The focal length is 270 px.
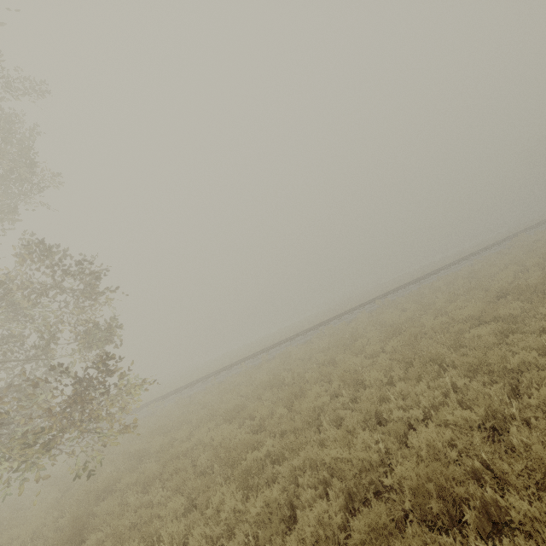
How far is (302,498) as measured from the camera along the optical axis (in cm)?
458

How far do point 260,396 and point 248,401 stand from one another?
2.22 ft

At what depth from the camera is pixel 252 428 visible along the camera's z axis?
8586 millimetres

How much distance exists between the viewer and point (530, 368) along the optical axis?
519 cm

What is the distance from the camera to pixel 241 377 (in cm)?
1661

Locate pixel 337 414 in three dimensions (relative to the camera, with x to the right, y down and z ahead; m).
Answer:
(1.64, 3.60, 6.96)

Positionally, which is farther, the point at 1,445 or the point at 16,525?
the point at 16,525

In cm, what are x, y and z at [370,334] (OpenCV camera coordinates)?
(458, 290, 1281)

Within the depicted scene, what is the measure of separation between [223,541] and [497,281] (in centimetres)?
1454

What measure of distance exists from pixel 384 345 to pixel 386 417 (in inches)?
220

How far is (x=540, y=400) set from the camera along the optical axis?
13.2 ft

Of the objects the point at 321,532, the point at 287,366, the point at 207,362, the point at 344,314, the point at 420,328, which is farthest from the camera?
the point at 207,362

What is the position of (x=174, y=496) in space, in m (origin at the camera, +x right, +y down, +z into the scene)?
(-2.35, 5.33, 6.52)

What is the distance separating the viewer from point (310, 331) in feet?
75.5

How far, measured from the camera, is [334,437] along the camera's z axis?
589cm

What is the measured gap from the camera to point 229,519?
4555 millimetres

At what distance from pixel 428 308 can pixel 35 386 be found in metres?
15.5

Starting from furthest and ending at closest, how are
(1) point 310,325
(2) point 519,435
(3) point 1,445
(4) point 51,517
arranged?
(1) point 310,325, (4) point 51,517, (3) point 1,445, (2) point 519,435

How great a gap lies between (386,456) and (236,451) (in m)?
3.62

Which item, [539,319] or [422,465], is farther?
[539,319]

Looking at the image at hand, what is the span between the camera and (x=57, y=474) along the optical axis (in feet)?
45.0

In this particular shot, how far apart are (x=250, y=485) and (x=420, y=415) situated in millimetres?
3651

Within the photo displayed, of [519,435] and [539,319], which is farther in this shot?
[539,319]
